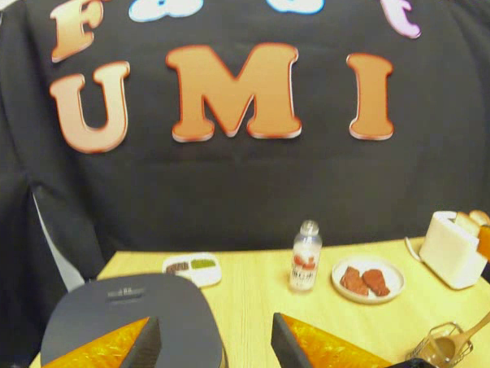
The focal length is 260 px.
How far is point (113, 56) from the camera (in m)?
0.63
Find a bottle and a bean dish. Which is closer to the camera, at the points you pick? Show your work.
Bottle: at (305, 265), depth ≈ 52.9 cm
Bean dish: at (192, 268), depth ≈ 72.7 cm
Compare the depths: 52.9 < 72.7
Closer to the camera: bottle
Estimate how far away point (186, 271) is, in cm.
71.0
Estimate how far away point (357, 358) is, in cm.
8.0
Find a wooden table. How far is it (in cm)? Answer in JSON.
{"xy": [249, 319], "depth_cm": 51.2}
